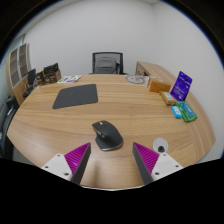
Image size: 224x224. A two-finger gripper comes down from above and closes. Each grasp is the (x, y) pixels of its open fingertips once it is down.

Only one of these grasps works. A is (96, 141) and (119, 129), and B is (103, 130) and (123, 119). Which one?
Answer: A

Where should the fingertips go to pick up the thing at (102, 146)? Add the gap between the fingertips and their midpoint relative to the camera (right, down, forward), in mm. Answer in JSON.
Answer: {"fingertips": [[94, 136], [117, 128]], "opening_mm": 85, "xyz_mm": [-19, 70, 290]}

